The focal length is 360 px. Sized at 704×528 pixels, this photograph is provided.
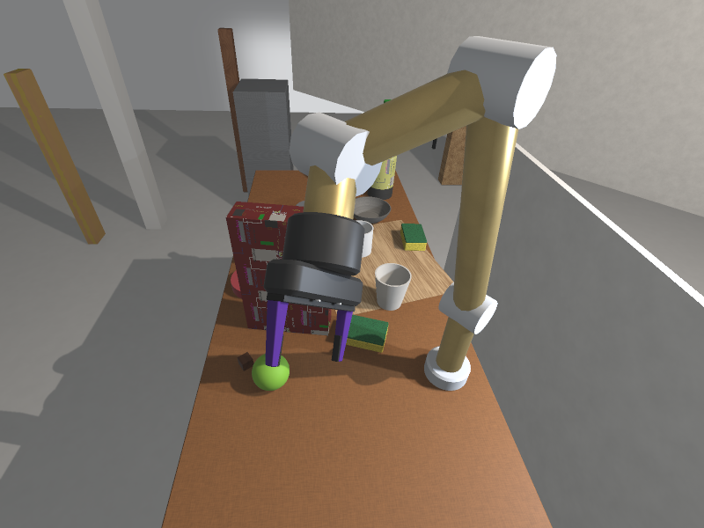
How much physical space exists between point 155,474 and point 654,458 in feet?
5.08

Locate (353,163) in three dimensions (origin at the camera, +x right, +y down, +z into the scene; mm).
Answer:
(1, -92, 335)

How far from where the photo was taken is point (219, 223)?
2.75 meters

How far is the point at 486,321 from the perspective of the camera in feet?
1.96

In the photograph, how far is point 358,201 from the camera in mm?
1174

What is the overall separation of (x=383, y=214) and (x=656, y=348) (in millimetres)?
738

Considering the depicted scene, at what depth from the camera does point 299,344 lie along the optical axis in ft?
2.48

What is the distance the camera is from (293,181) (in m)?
1.33

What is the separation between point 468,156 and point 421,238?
649 mm

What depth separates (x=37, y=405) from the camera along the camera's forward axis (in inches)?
61.93

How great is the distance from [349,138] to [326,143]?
24 millimetres

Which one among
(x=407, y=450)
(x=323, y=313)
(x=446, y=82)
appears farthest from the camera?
(x=323, y=313)

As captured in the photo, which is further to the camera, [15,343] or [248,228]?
[15,343]

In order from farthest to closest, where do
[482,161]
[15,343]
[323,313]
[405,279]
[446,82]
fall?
[15,343], [405,279], [323,313], [482,161], [446,82]

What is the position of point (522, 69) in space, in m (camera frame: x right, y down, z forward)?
(0.133, -0.152, 0.285)

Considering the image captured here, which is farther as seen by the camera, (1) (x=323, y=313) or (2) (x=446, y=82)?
(1) (x=323, y=313)

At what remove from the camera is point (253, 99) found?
2.29 metres

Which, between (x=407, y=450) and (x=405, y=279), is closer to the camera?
(x=407, y=450)

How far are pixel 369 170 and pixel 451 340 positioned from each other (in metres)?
0.38

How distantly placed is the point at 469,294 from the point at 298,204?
726 mm

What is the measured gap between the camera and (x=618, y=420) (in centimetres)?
78.1

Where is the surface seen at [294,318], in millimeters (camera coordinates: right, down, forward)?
(-118, 111, 750)

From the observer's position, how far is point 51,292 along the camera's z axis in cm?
210.5
